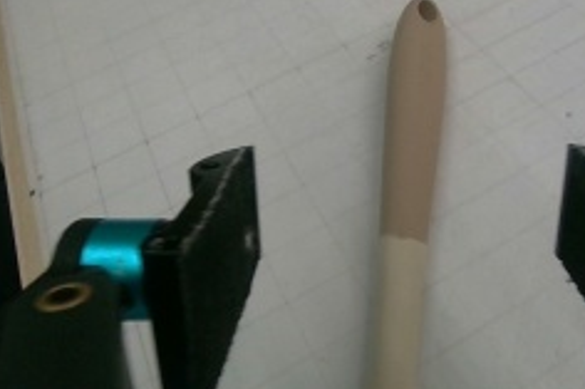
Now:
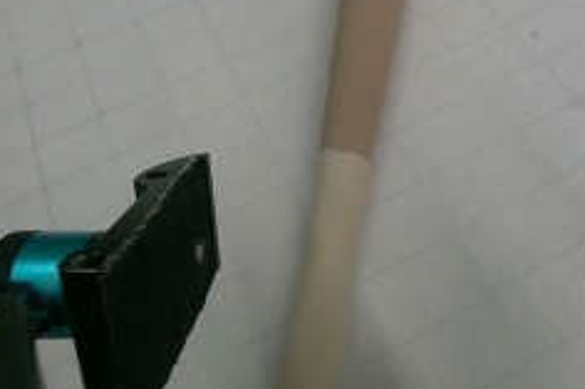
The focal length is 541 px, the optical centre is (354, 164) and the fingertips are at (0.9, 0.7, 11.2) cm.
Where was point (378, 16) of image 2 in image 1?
[422, 105]
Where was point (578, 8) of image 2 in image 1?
out of view
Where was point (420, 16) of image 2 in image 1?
[460, 101]
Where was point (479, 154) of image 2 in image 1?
[528, 232]
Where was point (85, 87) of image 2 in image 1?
[155, 182]
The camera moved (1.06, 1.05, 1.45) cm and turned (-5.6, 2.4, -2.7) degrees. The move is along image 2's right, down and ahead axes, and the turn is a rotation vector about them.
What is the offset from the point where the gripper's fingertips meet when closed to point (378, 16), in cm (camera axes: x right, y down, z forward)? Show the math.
In image 1: (422, 105)
Lens distortion: small
Without the rotation = (422, 105) rotated by (5.6, -2.4, 2.7) degrees = (404, 54)
Disparity in y = 54 - 16 = 38 px
Pixels from centre = 54 - 164 = -110 px
Depth = (focal length * move down - pixels from centre * move ahead) / disparity = (541 * 1.05 - (-110) * 1.45) / 38 = (568.05 - (-159.5)) / 38 = 727.55 / 38 = 19.1 cm
Right of the camera = (x - centre x) * depth / focal length = (378 - 354) * 19.1 / 541 = 0.8 cm
Down from the camera = (y - centre y) * depth / focal length = (16 - 164) * 19.1 / 541 = -5.2 cm
From the fingertips = (right, down, depth) - fingertips = (0.8, -5.2, 19.1) - (0.9, 0.7, 11.2) = (-0.1, -5.9, 7.9) cm
Would the fingertips close on that exact spot? no
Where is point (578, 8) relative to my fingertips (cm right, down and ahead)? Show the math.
In image 1: out of view, so can't triangulate
Depth by eye: about 19.2 cm
Right of the camera = (x - centre x) * depth / focal length = (578 - 354) * 19.2 / 541 = 7.9 cm
Down from the camera = (y - centre y) * depth / focal length = (8 - 164) * 19.2 / 541 = -5.5 cm
From the fingertips = (right, down, depth) - fingertips = (7.9, -5.5, 19.2) - (0.9, 0.7, 11.2) = (7.0, -6.2, 8.0) cm
Would the fingertips close on that exact spot? no
